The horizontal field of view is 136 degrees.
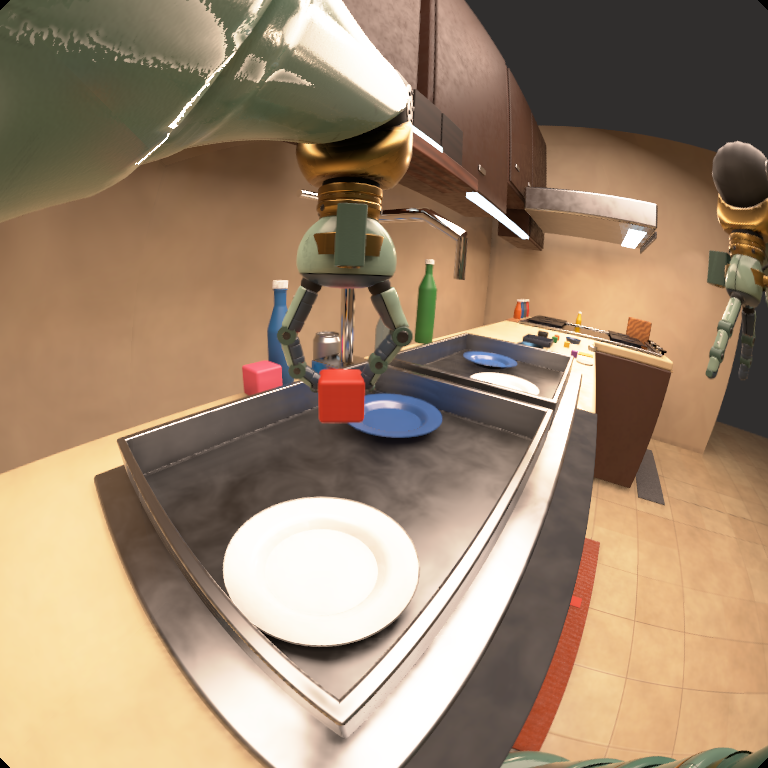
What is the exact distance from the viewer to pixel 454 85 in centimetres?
84.3

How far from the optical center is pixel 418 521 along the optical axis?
30.4 centimetres

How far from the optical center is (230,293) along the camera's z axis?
1.038 metres

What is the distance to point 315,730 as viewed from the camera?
10.7cm

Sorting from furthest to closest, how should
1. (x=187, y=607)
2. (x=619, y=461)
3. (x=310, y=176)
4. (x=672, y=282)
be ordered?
(x=672, y=282), (x=619, y=461), (x=187, y=607), (x=310, y=176)

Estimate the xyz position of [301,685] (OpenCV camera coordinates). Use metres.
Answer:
(-0.040, 0.146, 0.104)

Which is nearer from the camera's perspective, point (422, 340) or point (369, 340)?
point (422, 340)

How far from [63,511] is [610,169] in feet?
12.330

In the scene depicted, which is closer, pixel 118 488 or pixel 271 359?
pixel 118 488

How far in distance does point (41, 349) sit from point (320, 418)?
0.988m

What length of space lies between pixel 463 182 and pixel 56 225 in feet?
4.009

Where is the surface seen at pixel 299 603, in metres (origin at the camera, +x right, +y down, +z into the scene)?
(-0.063, 0.165, 0.198)

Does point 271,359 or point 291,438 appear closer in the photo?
point 291,438

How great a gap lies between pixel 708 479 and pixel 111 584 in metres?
3.412

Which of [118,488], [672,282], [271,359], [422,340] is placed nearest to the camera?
[118,488]

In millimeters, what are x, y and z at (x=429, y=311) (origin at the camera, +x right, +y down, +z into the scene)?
(158, -251, 1095)

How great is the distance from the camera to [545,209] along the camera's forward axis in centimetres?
164.0

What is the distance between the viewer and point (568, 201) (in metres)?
1.535

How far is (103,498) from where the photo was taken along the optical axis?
257 mm

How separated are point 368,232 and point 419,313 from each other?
972mm

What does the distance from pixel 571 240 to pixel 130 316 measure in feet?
10.775

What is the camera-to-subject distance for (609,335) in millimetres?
2010

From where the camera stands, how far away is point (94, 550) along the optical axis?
7.82 inches
